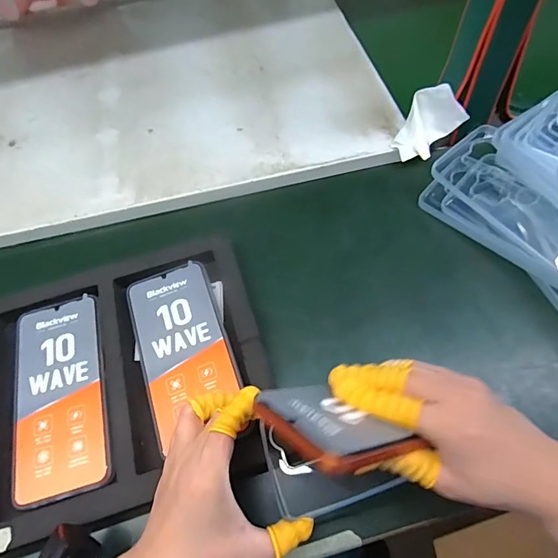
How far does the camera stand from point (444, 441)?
0.222 m

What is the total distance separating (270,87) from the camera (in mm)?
549

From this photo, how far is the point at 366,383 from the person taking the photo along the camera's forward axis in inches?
9.96

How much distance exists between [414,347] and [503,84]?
0.986 ft

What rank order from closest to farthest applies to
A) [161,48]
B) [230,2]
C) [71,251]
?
[71,251], [161,48], [230,2]

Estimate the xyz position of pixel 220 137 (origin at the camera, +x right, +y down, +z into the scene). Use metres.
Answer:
(-0.071, -0.172, 0.496)

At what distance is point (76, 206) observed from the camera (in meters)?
0.462

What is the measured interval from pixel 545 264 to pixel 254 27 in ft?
1.724

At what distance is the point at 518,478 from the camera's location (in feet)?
0.725

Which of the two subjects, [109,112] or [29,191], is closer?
[29,191]

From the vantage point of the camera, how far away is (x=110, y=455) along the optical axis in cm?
32.8

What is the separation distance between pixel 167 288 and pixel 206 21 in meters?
0.479

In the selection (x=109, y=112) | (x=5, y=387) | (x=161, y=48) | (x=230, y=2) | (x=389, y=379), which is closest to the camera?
(x=389, y=379)

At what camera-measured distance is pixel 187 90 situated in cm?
55.2

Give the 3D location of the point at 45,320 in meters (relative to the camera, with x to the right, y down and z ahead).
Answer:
(-0.223, 0.039, 0.391)

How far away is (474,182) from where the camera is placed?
438 millimetres

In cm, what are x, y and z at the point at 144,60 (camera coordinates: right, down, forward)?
(-19.8, -32.1, 59.9)

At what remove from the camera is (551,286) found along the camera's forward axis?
37.9cm

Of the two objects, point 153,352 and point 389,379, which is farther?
point 153,352

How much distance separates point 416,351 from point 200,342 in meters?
0.198

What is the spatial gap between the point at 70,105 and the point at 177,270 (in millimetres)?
338

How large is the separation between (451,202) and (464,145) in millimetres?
63

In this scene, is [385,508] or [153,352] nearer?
[385,508]
